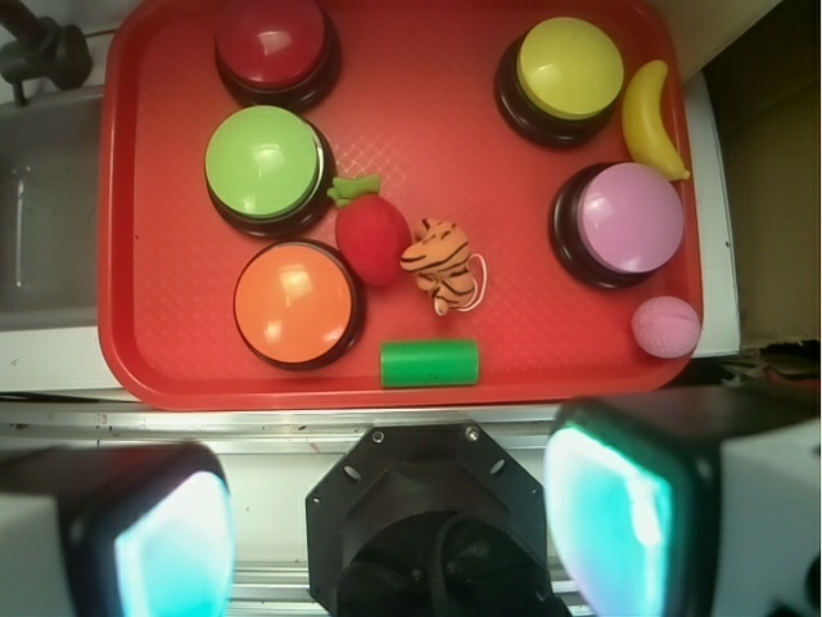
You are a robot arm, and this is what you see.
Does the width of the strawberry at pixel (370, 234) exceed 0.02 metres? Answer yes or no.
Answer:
Yes.
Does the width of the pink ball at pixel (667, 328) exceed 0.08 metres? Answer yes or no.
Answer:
No.
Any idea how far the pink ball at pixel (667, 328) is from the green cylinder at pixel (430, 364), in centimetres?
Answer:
It comes to 15.8 centimetres.
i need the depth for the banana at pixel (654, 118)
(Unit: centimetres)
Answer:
28.0 centimetres or so.
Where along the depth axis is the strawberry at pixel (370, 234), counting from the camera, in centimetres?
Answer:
26.4 centimetres from the camera.
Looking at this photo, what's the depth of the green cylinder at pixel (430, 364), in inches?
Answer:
The camera is 11.0 inches from the green cylinder at pixel (430, 364).
